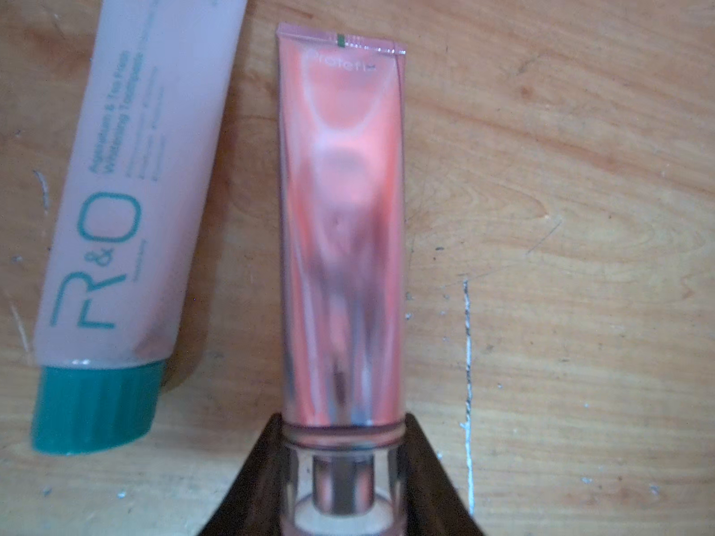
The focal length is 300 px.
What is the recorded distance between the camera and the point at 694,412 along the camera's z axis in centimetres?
15.6

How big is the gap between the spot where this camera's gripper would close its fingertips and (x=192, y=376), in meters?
0.054

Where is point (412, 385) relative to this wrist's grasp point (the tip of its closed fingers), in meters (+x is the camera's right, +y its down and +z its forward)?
(0.027, -0.005, 0.025)

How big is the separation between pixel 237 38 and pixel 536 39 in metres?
0.140

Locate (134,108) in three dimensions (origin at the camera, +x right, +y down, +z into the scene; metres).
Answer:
(-0.069, -0.046, 0.087)

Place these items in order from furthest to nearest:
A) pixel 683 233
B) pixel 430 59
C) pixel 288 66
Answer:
pixel 683 233
pixel 430 59
pixel 288 66

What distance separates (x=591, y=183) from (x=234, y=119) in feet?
0.539

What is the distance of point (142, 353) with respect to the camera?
7.9 centimetres

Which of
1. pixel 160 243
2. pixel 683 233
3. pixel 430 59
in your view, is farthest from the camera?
pixel 683 233

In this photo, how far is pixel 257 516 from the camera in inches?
2.52

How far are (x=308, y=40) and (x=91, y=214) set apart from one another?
3.79 inches

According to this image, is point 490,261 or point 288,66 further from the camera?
point 490,261

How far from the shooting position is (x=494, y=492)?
0.418ft

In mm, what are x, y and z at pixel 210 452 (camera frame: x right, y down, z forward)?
(-51, 60, 102)

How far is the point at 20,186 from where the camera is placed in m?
0.092

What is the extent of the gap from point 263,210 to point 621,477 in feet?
0.623

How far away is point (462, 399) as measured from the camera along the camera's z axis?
0.415 feet

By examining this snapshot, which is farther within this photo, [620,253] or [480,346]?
[620,253]

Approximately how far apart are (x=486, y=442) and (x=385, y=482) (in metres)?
0.061

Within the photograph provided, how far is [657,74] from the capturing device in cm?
16.7

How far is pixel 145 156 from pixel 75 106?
0.043 metres

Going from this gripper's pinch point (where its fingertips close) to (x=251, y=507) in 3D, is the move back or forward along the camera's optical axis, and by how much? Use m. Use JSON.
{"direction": "back", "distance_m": 0.034}

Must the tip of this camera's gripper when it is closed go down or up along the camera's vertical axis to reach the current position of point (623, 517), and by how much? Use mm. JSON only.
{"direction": "down", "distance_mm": 54}

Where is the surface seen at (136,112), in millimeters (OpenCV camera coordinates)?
(-68, -45, 87)

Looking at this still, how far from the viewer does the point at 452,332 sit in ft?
0.417

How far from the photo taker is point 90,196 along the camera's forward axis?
0.079 m

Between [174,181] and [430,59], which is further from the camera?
[430,59]
